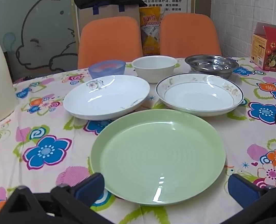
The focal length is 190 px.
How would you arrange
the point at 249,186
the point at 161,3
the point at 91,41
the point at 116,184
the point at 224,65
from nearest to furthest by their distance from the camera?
1. the point at 249,186
2. the point at 116,184
3. the point at 224,65
4. the point at 91,41
5. the point at 161,3

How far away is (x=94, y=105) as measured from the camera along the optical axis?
0.400 metres

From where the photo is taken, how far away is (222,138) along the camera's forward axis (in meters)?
0.274

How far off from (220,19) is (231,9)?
6.82 inches

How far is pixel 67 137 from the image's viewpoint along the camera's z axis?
31.6 cm

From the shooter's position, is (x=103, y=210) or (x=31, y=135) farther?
(x=31, y=135)

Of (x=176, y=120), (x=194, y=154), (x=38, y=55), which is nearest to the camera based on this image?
(x=194, y=154)

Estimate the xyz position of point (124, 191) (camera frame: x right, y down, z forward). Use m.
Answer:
(-0.018, 0.092, 0.209)

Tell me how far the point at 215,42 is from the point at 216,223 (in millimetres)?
1092

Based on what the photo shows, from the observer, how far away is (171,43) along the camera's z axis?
1025 millimetres

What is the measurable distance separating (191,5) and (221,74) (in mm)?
1209

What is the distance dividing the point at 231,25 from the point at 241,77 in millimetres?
833

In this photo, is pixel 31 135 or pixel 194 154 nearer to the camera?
pixel 194 154

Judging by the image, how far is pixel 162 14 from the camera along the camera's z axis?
1371 mm

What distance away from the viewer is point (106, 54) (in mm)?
1009

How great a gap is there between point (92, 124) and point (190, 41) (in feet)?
2.938

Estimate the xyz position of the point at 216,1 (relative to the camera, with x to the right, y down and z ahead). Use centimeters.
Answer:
(55.7, -87.1, 120.6)

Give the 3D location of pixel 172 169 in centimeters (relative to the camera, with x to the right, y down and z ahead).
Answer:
(4.3, 7.3, 23.5)

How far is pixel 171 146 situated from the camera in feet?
0.898

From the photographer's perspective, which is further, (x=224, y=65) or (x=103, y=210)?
(x=224, y=65)

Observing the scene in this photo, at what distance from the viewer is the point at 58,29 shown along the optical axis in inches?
55.42

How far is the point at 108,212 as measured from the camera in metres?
0.189

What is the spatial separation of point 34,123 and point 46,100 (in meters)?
0.104
